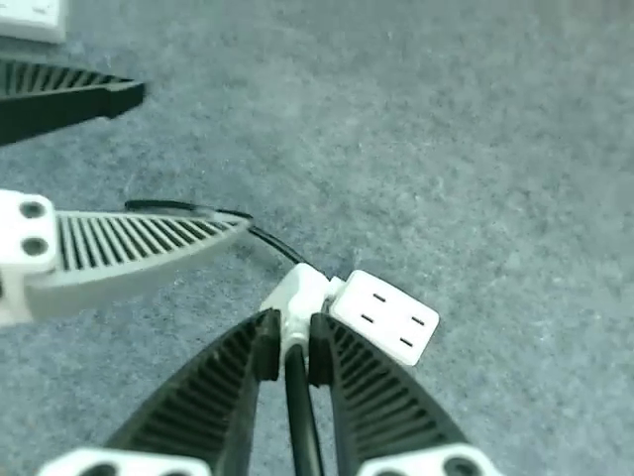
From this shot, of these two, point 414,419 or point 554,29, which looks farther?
point 554,29

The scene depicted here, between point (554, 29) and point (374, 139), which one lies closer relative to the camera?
point (374, 139)

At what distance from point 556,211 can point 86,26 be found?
31.6 cm

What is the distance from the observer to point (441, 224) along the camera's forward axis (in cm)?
25.3

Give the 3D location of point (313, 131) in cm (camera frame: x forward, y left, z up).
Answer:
(27.1, 0.9, 6.5)

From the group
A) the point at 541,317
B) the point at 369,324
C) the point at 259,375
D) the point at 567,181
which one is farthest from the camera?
the point at 567,181

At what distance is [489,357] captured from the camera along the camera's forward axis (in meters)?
0.23

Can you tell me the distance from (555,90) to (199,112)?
0.730 feet

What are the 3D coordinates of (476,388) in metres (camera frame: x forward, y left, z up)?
(0.226, -0.075, -0.075)

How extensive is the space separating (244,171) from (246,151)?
13 mm

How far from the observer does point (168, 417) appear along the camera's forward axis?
0.08 meters

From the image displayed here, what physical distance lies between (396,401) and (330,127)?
0.21 meters

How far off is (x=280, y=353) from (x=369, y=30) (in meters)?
0.25

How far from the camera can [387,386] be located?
0.10 metres

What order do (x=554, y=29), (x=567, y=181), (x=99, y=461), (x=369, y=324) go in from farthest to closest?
1. (x=554, y=29)
2. (x=567, y=181)
3. (x=369, y=324)
4. (x=99, y=461)

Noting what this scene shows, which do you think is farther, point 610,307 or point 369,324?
point 610,307

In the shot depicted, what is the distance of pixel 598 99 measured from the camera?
0.28m

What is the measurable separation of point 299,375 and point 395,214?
0.15 metres

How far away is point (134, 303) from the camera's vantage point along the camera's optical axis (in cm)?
23.7

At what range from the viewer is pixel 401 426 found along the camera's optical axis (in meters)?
0.09

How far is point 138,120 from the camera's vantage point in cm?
27.1

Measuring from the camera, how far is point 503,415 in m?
0.22

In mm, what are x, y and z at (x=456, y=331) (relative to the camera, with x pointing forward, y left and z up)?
(234, -66, -49)
